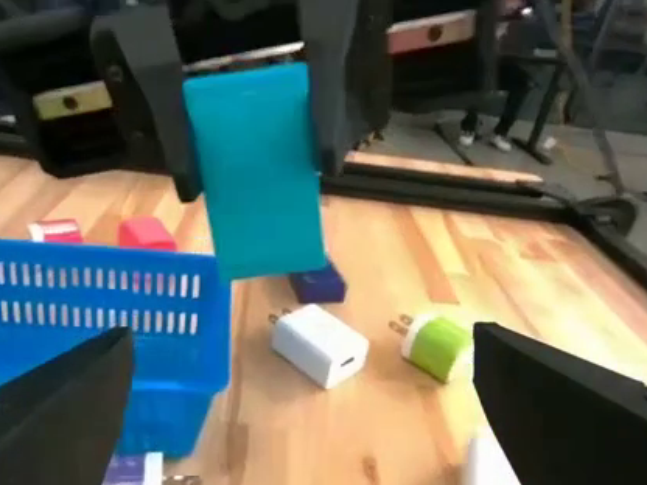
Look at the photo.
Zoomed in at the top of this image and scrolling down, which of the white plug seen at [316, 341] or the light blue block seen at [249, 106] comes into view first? the light blue block
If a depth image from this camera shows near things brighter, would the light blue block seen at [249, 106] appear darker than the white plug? no
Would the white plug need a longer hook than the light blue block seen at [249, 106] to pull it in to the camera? yes
